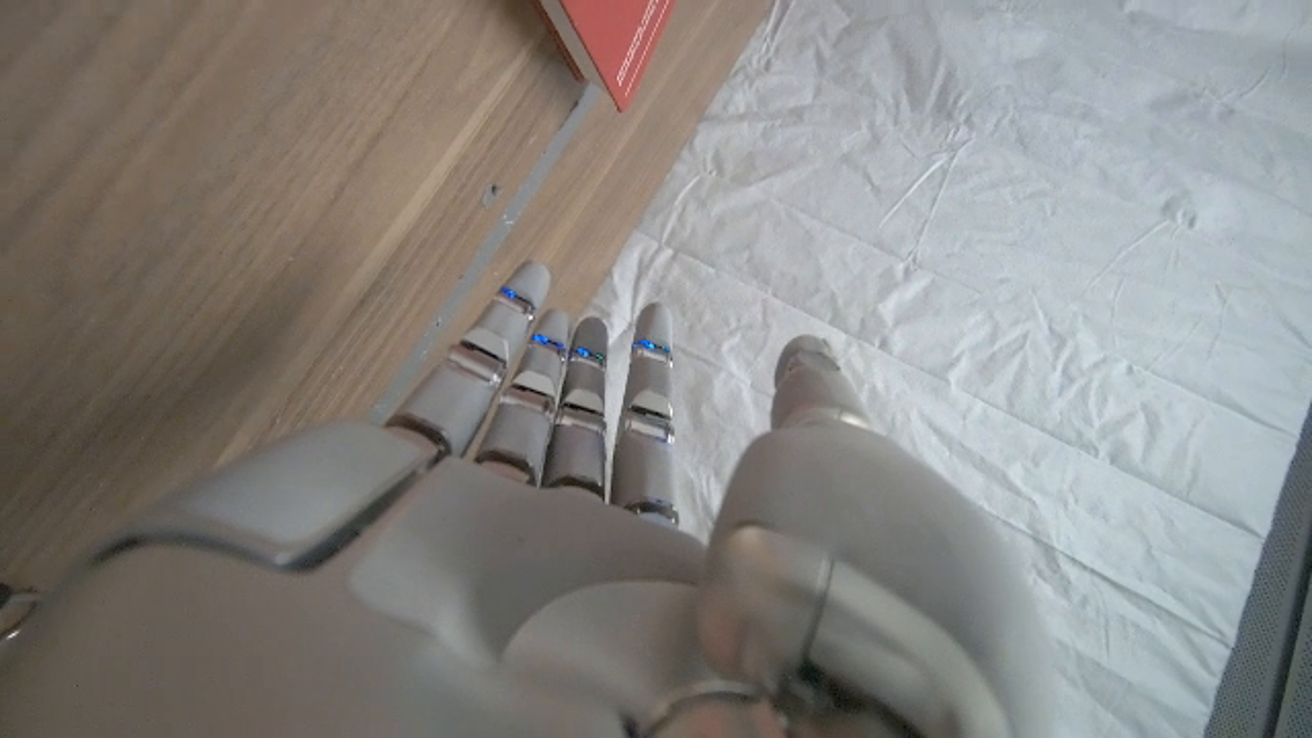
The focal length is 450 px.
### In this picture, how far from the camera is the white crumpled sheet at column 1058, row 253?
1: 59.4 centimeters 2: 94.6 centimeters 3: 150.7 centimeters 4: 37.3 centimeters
1

